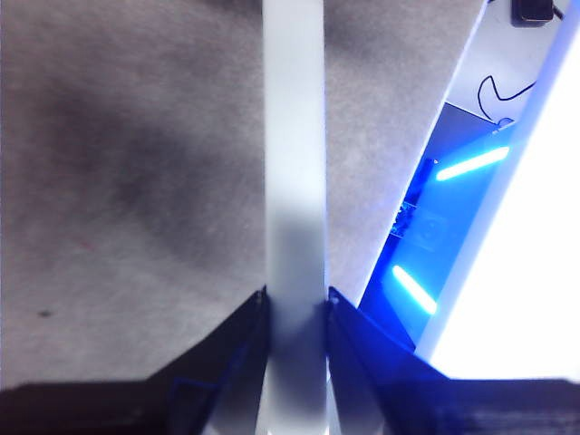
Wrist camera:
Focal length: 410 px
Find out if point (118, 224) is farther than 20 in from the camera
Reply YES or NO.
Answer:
NO
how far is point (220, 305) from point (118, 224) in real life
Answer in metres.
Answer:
~0.070 m
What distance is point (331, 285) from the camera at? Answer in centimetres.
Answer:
~22.5 cm
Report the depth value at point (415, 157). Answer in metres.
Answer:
~0.226 m
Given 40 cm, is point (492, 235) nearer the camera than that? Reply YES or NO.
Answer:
YES
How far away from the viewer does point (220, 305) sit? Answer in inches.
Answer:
~8.8 in
